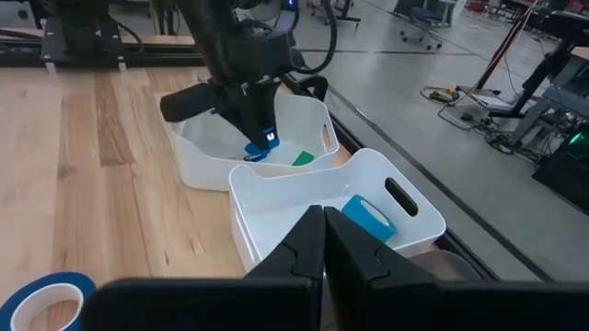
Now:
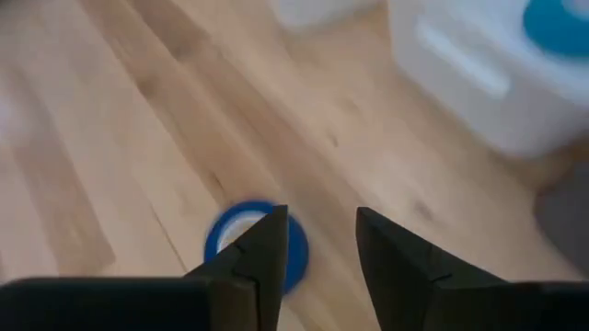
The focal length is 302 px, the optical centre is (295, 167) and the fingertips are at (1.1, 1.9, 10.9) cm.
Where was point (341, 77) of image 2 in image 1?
[198, 226]
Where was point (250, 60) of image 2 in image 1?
[150, 192]
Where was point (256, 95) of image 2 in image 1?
[137, 213]
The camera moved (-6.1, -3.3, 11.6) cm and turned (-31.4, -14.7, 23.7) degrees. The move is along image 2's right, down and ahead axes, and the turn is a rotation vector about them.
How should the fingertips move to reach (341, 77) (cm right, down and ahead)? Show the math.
Match in image 1: (198, 226)
Lens distortion: small
Corrected for the turn = (198, 226) rotated by (31.4, 14.7, -23.7) degrees = (274, 78)
Shift in x = 274 - 341 = -67 px
Pixels from centre = 274 - 295 = -21 px
Depth = (focal length * move right - pixels from centre * move ahead) / shift = (302 * (-6.1) - (-21) * 11.6) / (-67) = (-1842.2 - (-243.6)) / (-67) = -1598.6 / (-67) = 23.9 cm
Right of the camera = (x - centre x) * depth / focal length = (341 - 295) * 23.9 / 302 = 3.6 cm
Down from the camera = (y - centre y) * depth / focal length = (77 - 167) * 23.9 / 302 = -7.1 cm
From the fingertips = (right, down, depth) - fingertips = (3.6, -7.1, 23.9) - (1.1, 1.9, 10.9) = (2.5, -9.0, 13.0) cm
Between the fingers? no
